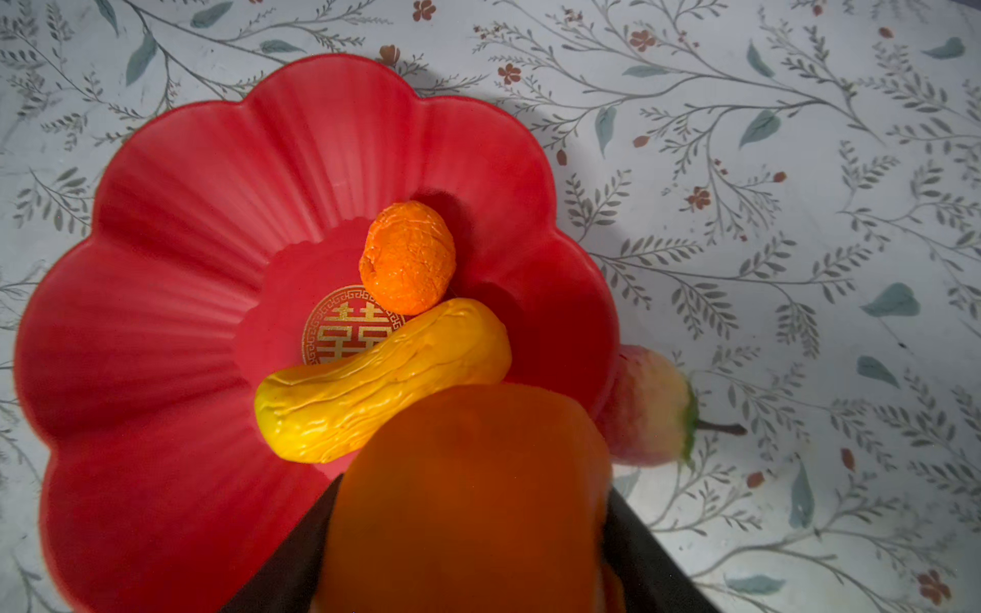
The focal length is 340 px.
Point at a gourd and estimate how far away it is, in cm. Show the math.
Pixel: (322, 405)
Opposite edges: (262, 434), (505, 332)
Size in the image = sqrt((505 - 262)**2 + (434 - 332)**2) = 264 px
True size ~ 11.3 cm
Depth = focal length * true size / size in the image = 340 * 11.3 / 264 = 14.6 cm
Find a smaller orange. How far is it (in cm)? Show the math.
Pixel: (406, 266)
Opposite edges: (394, 312), (424, 205)
Size in the image = sqrt((424 - 394)**2 + (312 - 205)**2) = 111 px
True size ~ 5.0 cm
Depth = focal length * true size / size in the image = 340 * 5.0 / 111 = 15.3 cm
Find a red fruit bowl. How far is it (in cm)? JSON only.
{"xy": [206, 279], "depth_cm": 18.7}
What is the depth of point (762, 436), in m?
0.183
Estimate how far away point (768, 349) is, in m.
0.191
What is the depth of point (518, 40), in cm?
22.8
